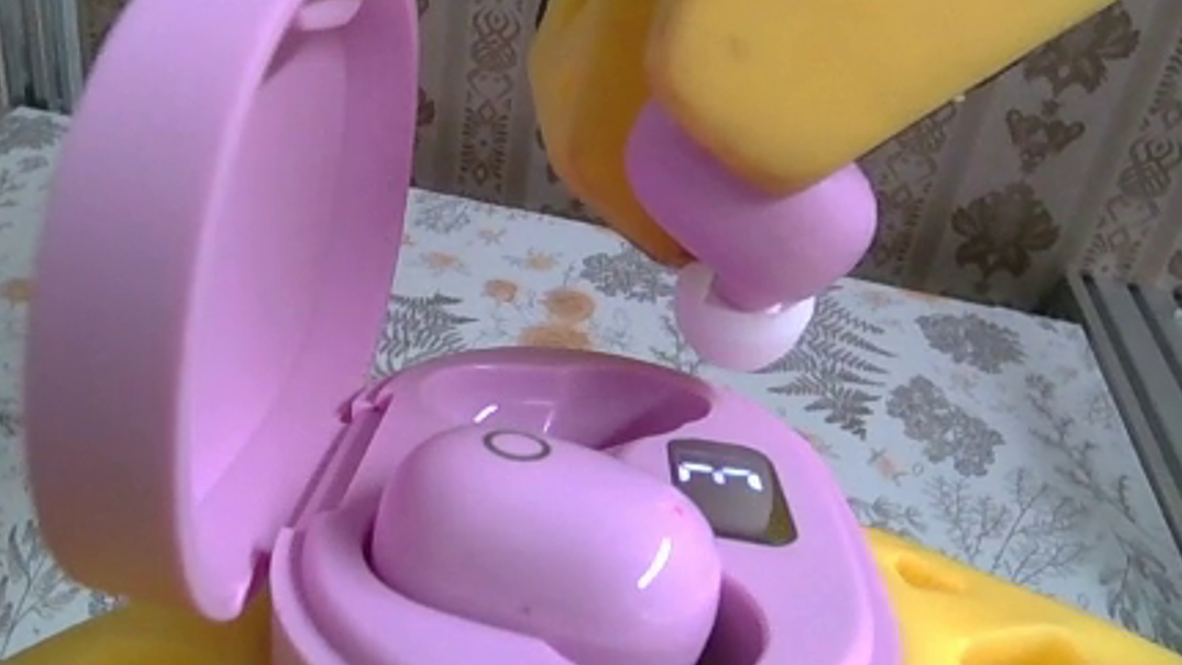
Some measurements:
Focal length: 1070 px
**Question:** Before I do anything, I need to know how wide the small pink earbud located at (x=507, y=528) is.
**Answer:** 0.013m

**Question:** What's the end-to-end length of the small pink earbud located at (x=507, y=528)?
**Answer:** 0.023m

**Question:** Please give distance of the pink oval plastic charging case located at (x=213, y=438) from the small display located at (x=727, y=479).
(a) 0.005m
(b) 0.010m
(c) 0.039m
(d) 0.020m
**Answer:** (c) 0.039m

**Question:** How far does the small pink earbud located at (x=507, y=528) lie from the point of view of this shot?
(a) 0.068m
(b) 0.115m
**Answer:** (a) 0.068m

